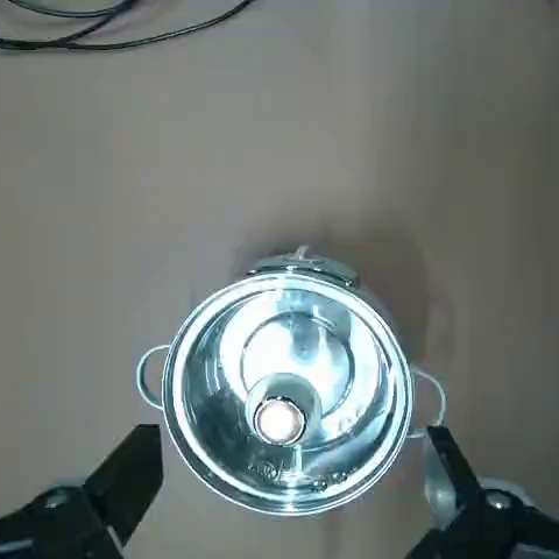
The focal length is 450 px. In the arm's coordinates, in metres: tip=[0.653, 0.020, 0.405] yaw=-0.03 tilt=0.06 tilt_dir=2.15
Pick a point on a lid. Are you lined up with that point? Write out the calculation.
Lid: at (288, 396)
Spot straight below the gripper: (326, 313)
Error right in the image ≈ -0.033 m
Error up in the image ≈ -0.068 m
Image right, in the arm's axes = (cos(yaw), sin(yaw)) = (cos(-0.03), sin(-0.03)) = (1.000, -0.030)
Image up, in the arm's axes = (-sin(yaw), cos(yaw)) = (0.030, 1.000)
Move = error right · image right + error up · image up = -0.033 · (1.000, -0.030) + (-0.068) · (0.030, 1.000) = (-0.035, -0.067) m
New position = tip + move = (0.653, 0.020) + (-0.035, -0.067) = (0.618, -0.047) m
Length of the move = √((-0.035)² + (-0.067)²) = 0.076 m
Lined up (within 0.02 m)? 0.076 ≥ 0.02, so no
